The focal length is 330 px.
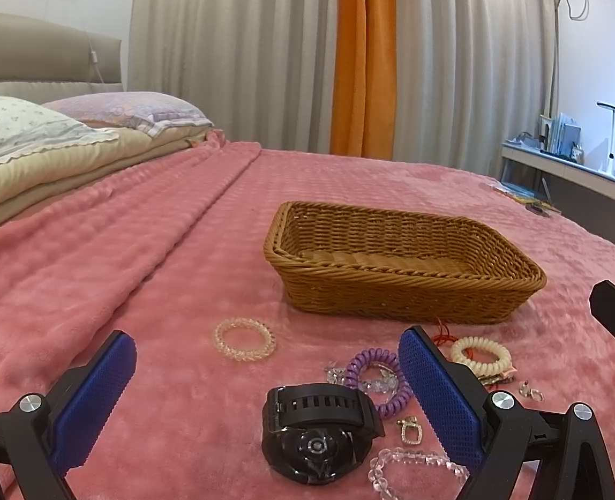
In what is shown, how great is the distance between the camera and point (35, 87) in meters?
0.77

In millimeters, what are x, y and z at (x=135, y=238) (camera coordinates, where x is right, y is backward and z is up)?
(-216, -378, 14)

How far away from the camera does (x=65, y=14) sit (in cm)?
95.4

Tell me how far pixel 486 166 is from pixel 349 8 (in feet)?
4.61

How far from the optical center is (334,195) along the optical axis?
726 mm

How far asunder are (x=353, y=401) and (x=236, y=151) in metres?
1.18

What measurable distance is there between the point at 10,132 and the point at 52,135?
9.3cm

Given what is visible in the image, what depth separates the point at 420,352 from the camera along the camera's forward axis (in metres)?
0.10

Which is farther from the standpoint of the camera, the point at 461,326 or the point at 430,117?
the point at 430,117

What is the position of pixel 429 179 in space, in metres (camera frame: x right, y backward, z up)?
(0.437, -1.094, 0.242)

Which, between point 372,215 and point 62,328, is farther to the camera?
point 372,215

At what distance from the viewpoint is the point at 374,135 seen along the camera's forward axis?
197.5 centimetres

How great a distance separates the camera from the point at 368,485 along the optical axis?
0.15 m

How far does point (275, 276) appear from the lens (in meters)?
0.36

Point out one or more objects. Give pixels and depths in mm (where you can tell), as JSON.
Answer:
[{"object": "clear bead bracelet", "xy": [415, 481]}, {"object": "bed", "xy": [80, 272], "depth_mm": 283}, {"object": "pale pink coil band", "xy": [244, 339]}, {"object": "black watch", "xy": [315, 432], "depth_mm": 140}, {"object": "purple coil band", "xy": [375, 381]}]

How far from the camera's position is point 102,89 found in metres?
1.21

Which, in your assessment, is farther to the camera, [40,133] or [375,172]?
[375,172]

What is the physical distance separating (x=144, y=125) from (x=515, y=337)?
0.88 meters
